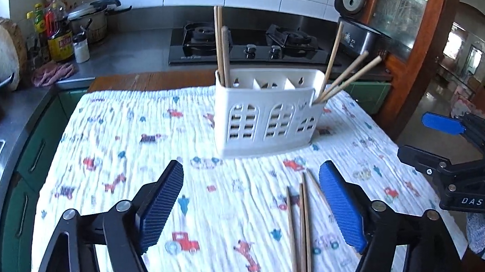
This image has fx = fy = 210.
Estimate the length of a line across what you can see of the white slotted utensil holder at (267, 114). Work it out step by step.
Real size ≈ 15.7 cm
Edges: (270, 68), (270, 154)
Apparent size = 154 − 68 = 86 px
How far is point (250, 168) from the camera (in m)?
0.353
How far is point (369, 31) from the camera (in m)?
0.898
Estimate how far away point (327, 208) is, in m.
0.299
